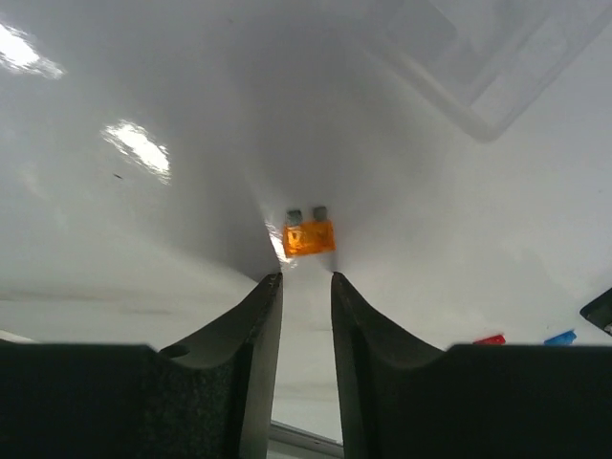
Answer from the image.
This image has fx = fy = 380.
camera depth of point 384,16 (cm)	10
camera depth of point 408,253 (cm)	16
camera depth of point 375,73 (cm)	11
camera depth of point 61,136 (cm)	10
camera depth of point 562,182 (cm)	15
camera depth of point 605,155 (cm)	15
